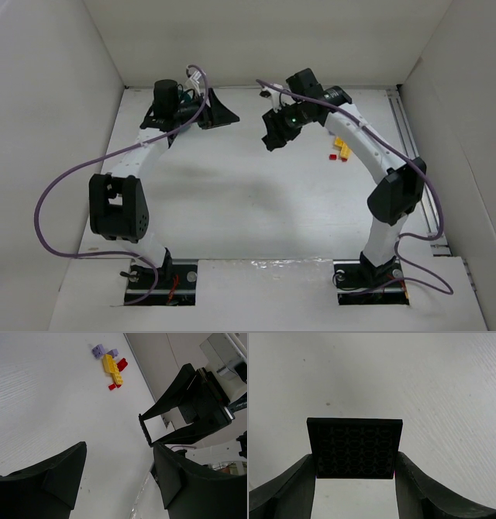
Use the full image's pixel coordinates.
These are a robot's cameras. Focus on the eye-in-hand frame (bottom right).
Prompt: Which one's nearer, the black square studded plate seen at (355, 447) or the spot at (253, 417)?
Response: That would be the black square studded plate seen at (355, 447).

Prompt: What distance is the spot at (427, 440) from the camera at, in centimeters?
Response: 33.2 centimeters.

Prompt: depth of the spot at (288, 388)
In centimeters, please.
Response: The depth is 36.6 centimeters.

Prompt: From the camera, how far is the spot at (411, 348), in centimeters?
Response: Close to 31.2 centimeters.

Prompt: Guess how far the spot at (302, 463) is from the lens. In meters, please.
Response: I'd say 0.123 meters.

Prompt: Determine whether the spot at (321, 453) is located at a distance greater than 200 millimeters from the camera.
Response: Nope.

